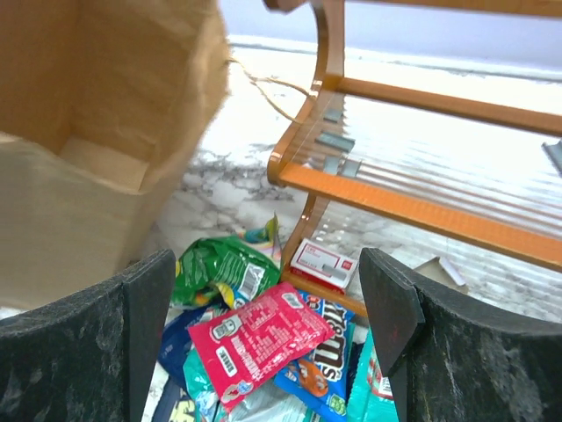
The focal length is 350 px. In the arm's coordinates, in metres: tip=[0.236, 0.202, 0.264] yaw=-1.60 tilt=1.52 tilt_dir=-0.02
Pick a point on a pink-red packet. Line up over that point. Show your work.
Pink-red packet: at (263, 339)
Going straight down, the gripper lands at: (304, 351)
Gap right in the picture: about -0.033 m
Gap up in the picture: about 0.012 m
Picture right, in the arm's axes = (cos(yaw), sin(yaw)) = (cos(-1.60), sin(-1.60)) = (-0.029, -1.000)
Picture up, in the arm's axes = (-sin(yaw), cos(yaw)) = (1.000, -0.029)
Move = gap right * picture right + gap up * picture up = -0.033 * (-0.029, -1.000) + 0.012 * (1.000, -0.029) = (0.013, 0.033) m
Target = tip + move = (0.236, 0.202) + (0.013, 0.033) = (0.249, 0.235) m
Length of the move = sqrt(0.013^2 + 0.033^2) = 0.035 m
Lined up before the move (within 0.02 m)? 0.035 >= 0.02, so no
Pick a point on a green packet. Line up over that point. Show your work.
Green packet: at (215, 269)
Going straight down, the gripper lands at: (304, 351)
Gap right in the picture: about -0.080 m
Gap up in the picture: about 0.079 m
Picture right, in the arm's axes = (cos(yaw), sin(yaw)) = (cos(-1.60), sin(-1.60)) = (-0.029, -1.000)
Picture up, in the arm's axes = (-sin(yaw), cos(yaw)) = (1.000, -0.029)
Move = gap right * picture right + gap up * picture up = -0.080 * (-0.029, -1.000) + 0.079 * (1.000, -0.029) = (0.081, 0.078) m
Target = tip + move = (0.236, 0.202) + (0.081, 0.078) = (0.317, 0.280) m
Length of the move = sqrt(0.081^2 + 0.078^2) = 0.112 m
Lined up before the move (within 0.02 m)? 0.112 >= 0.02, so no
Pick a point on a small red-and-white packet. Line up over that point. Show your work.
Small red-and-white packet: at (324, 264)
Going straight down, the gripper lands at: (304, 351)
Gap right in the picture: about 0.022 m
Gap up in the picture: about 0.110 m
Picture right, in the arm's axes = (cos(yaw), sin(yaw)) = (cos(-1.60), sin(-1.60)) = (-0.029, -1.000)
Picture up, in the arm's axes = (-sin(yaw), cos(yaw)) = (1.000, -0.029)
Move = gap right * picture right + gap up * picture up = 0.022 * (-0.029, -1.000) + 0.110 * (1.000, -0.029) = (0.109, -0.025) m
Target = tip + move = (0.236, 0.202) + (0.109, -0.025) = (0.345, 0.177) m
Length of the move = sqrt(0.109^2 + (-0.025)^2) = 0.112 m
Lined up before the move (within 0.02 m)? 0.112 >= 0.02, so no
